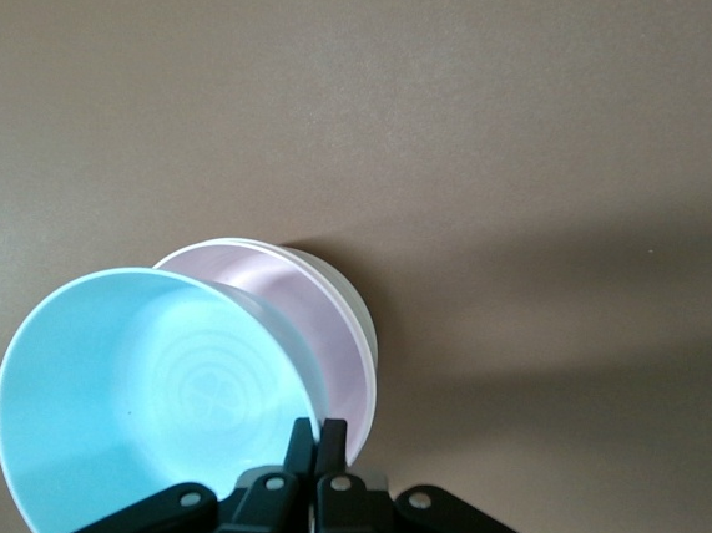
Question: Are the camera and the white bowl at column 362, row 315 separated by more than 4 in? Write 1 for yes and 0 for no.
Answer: 1

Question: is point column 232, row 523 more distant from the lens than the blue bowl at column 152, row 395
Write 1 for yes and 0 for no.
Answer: 0

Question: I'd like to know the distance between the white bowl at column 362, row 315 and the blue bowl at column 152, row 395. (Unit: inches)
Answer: 3.8 in

